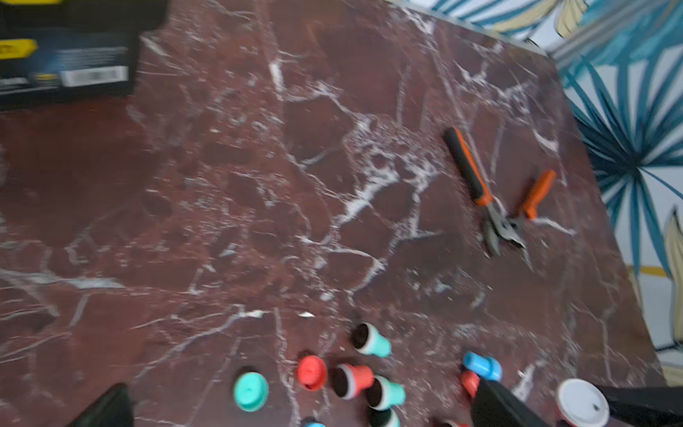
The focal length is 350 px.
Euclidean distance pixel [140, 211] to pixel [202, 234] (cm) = 5.4
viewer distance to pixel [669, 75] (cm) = 68.1
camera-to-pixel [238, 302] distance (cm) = 30.3
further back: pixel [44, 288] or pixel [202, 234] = pixel [202, 234]
